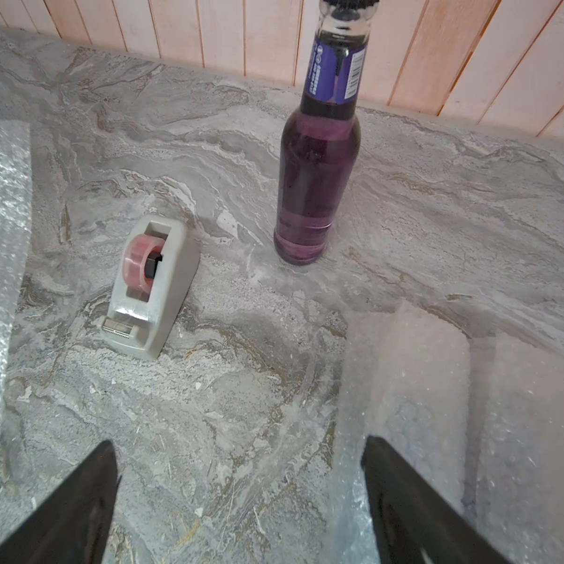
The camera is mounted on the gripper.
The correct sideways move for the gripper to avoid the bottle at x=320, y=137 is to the left.
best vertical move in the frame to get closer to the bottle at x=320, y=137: up
